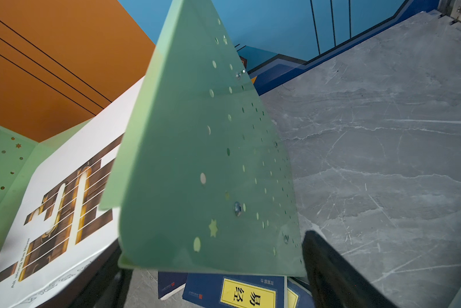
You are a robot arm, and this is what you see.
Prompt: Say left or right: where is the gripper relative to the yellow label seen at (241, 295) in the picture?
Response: left

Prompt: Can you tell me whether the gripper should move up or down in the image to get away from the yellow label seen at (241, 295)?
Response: up

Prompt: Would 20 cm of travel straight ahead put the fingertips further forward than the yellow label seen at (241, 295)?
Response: Yep

